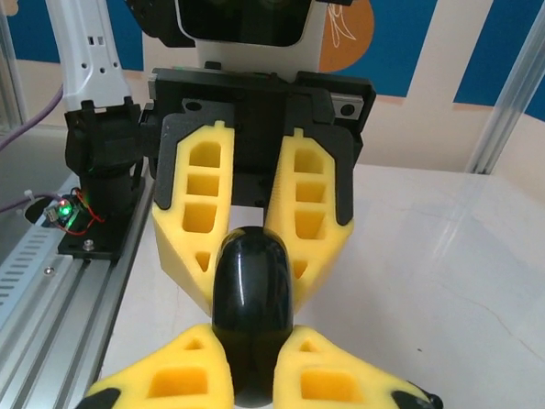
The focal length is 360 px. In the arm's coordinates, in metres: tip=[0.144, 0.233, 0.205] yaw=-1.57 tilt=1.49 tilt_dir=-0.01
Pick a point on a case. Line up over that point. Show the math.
Case: pixel (251, 285)
Going straight down, the gripper lands at: (254, 348)
Offset right in the image ≈ -0.004 m
Offset up in the image ≈ 0.000 m
Image right, in the arm's axes = (cos(yaw), sin(yaw)) = (cos(-1.57), sin(-1.57)) = (0.001, -1.000)
Image up, in the arm's axes = (-sin(yaw), cos(yaw)) = (1.000, 0.001)
Move = offset right · image right + offset up · image up = -0.004 · (0.001, -1.000) + 0.000 · (1.000, 0.001) = (0.000, 0.004) m
Goal = tip + move = (0.144, 0.233) + (0.000, 0.004) = (0.144, 0.237) m
Length of the move = √(0.000² + 0.004²) = 0.004 m
Lined up before moving (within 0.02 m)? 0.004 < 0.02, so yes
